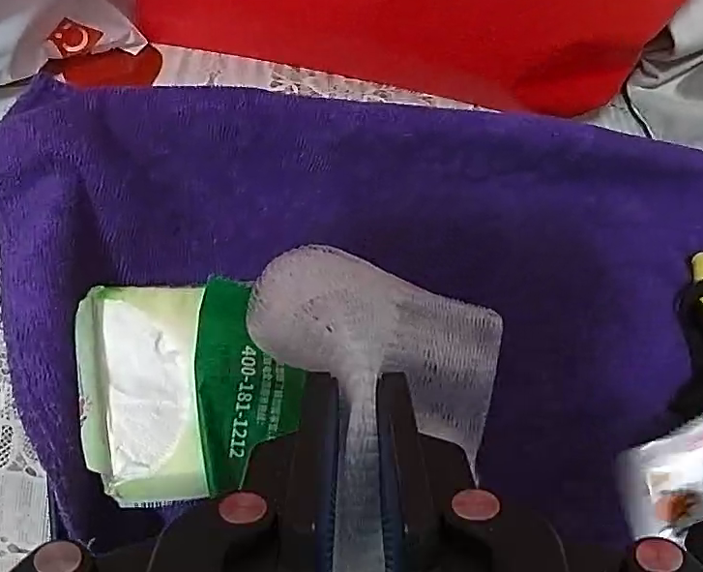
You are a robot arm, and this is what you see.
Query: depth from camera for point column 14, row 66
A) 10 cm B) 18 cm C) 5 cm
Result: B) 18 cm
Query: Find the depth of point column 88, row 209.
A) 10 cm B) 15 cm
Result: B) 15 cm
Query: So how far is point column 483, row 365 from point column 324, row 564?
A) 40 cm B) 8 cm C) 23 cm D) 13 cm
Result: B) 8 cm
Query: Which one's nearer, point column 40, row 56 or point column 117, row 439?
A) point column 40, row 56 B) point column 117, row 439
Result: B) point column 117, row 439
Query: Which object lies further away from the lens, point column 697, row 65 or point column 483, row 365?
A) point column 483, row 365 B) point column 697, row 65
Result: B) point column 697, row 65
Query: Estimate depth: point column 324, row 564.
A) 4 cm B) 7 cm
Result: B) 7 cm
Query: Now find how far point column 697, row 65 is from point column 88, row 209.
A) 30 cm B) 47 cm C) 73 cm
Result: A) 30 cm
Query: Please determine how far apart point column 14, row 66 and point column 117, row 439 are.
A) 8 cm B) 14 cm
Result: B) 14 cm
